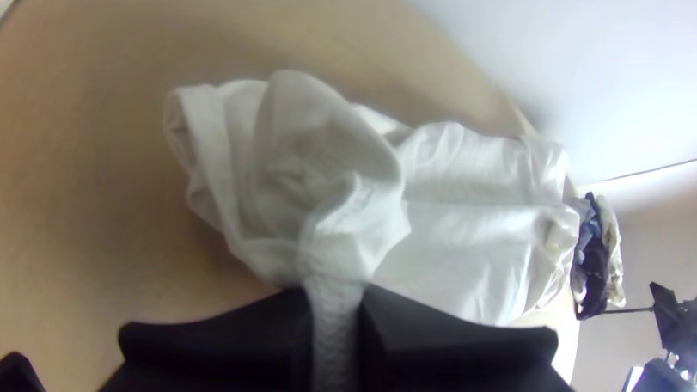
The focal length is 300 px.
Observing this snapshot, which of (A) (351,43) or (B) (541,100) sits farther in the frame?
(B) (541,100)

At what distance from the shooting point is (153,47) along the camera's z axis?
0.469 feet

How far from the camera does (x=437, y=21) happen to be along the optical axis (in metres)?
0.45

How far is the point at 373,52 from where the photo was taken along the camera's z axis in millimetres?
261

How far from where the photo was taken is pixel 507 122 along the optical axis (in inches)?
16.93

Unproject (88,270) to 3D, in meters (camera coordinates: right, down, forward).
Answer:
(-0.132, 0.036, 0.104)

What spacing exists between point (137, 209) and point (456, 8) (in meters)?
0.53

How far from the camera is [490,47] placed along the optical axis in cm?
48.3

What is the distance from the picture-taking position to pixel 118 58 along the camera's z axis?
0.420ft

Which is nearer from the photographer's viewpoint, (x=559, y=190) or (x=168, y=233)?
(x=168, y=233)

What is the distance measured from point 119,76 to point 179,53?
0.141 feet

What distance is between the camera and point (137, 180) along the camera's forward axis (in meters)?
0.13

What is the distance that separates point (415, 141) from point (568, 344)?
2.493 feet

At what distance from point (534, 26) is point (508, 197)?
367 millimetres

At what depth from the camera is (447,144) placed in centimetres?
25.3

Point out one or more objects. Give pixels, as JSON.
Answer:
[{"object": "t-shirt", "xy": [468, 220]}]

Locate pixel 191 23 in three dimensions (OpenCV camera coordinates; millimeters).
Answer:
(-108, -123, 161)

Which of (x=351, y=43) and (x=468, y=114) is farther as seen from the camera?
(x=468, y=114)
